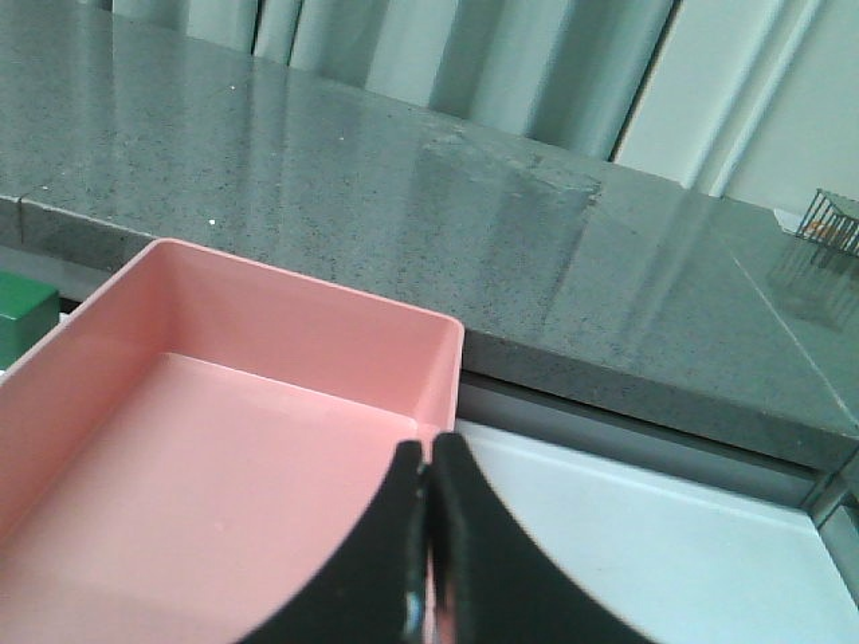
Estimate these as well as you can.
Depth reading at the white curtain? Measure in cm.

105.6

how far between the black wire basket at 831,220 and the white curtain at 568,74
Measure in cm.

45.1

